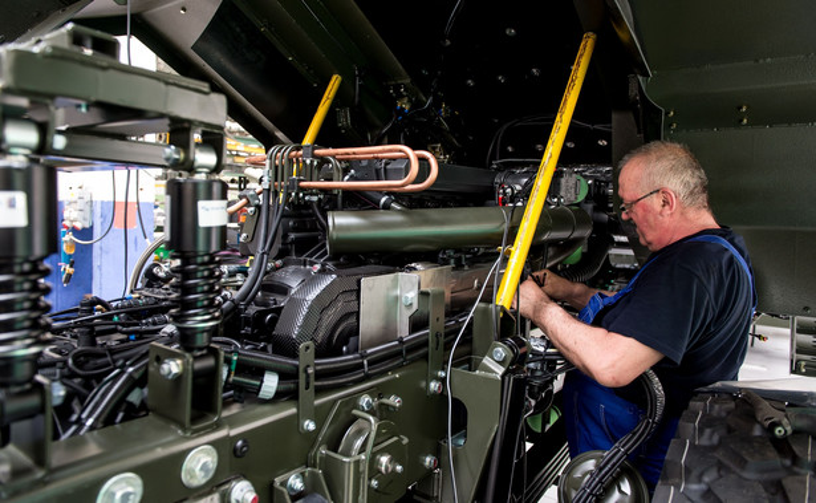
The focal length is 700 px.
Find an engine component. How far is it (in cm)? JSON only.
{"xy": [445, 228], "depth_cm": 217.4}
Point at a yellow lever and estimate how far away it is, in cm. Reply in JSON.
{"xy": [544, 177], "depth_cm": 234.7}
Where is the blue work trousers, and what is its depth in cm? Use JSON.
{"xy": [611, 425], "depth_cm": 240.4}
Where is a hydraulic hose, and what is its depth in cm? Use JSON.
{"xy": [262, 240], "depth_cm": 195.3}
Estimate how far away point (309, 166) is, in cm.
211.5
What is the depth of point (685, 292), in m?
2.05
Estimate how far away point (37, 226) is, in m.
1.17
